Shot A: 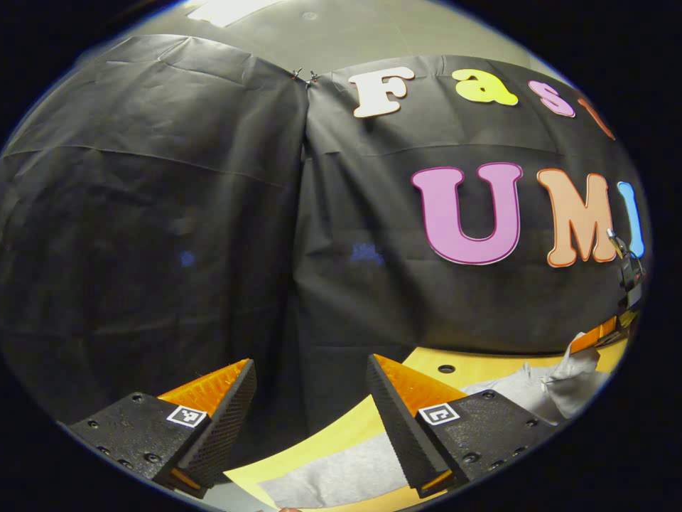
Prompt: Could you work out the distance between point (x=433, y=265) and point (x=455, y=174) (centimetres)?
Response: Straight line: 31.2cm.

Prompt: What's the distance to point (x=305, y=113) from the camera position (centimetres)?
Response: Roughly 76.0cm from the viewpoint.

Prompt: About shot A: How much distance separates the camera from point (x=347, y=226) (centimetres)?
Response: Estimated at 71.8cm.

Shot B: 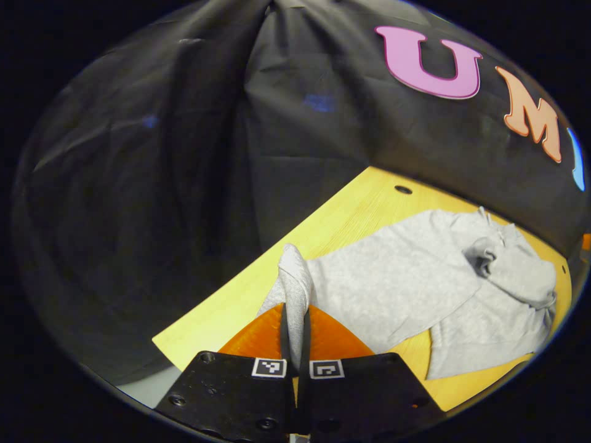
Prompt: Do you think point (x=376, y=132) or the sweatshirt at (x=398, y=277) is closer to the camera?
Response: It looks like the sweatshirt at (x=398, y=277) is nearer.

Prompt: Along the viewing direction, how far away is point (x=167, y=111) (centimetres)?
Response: I'd say 26.6cm.

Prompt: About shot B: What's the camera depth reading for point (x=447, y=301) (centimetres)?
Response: Point (x=447, y=301) sits about 16.7cm away.

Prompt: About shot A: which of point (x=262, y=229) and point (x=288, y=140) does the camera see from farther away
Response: It would be point (x=288, y=140).

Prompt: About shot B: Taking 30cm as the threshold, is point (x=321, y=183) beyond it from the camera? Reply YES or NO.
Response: YES.

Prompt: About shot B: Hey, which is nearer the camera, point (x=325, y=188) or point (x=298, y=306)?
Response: Point (x=298, y=306) is nearer the lens.

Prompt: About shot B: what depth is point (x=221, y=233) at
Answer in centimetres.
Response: That's 60.1cm.

